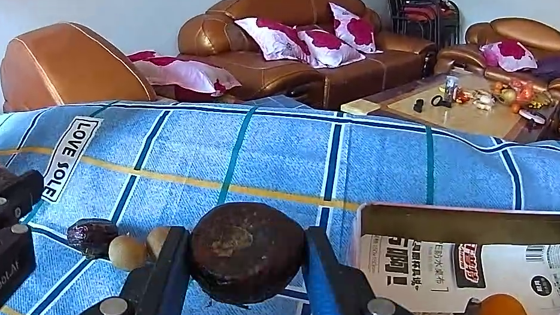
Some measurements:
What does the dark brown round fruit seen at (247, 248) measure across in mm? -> 35mm
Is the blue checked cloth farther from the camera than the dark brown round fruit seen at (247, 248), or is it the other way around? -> the blue checked cloth
